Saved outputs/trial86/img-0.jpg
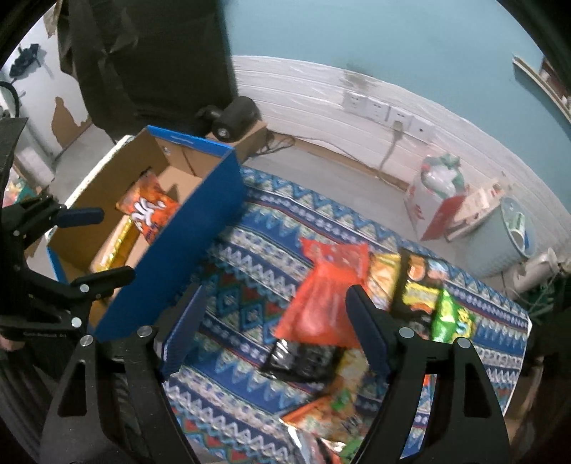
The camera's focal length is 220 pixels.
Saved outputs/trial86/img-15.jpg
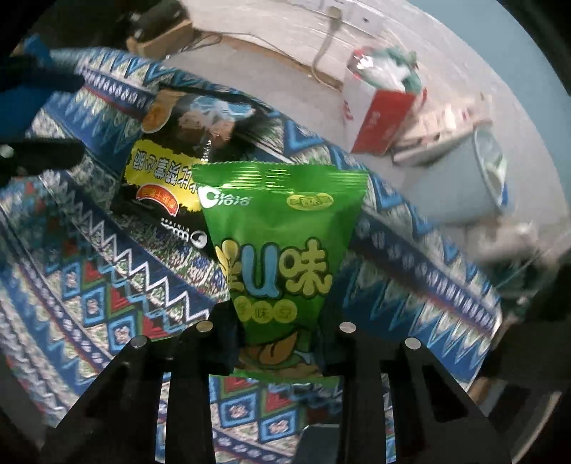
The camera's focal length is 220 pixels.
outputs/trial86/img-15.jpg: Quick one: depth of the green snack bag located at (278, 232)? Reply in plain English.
Roughly 7.3 cm from the viewpoint.
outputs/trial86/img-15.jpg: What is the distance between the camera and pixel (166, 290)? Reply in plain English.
The camera is 13.0 cm from pixel (166, 290).
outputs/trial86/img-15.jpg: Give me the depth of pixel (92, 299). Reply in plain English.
It's roughly 12.1 cm from the lens.
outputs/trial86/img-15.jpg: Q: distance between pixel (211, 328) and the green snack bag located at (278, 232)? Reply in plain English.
They're about 4.5 cm apart.
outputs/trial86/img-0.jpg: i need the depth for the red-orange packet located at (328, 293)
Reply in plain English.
Approximately 23.4 cm.
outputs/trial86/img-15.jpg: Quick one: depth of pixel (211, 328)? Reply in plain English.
That's 7.6 cm.
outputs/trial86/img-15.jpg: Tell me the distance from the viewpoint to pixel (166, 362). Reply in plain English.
Approximately 6.1 cm.
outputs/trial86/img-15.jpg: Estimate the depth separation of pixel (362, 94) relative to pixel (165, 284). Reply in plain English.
Just about 23.9 cm.
